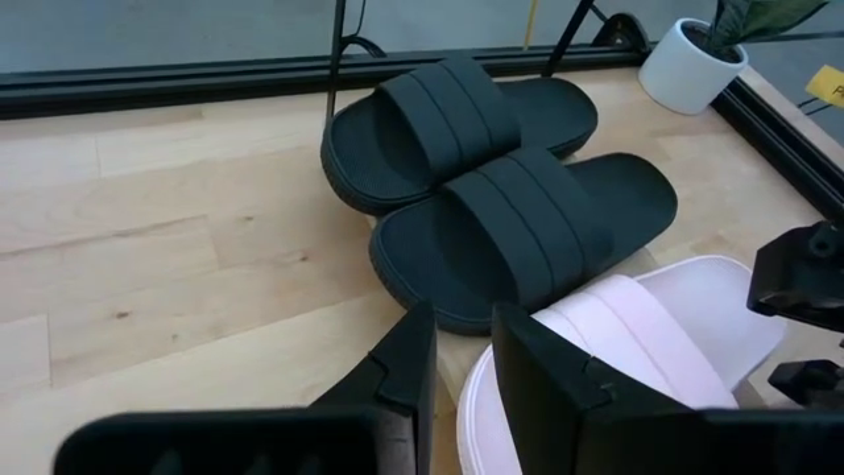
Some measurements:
[request] Could you tell me the width of the black slide at (x=532, y=223)?
[reply] Approximately 8.8cm.
[request] distance camera the pink slide at (x=663, y=322)
[reply] Approximately 21.5cm.
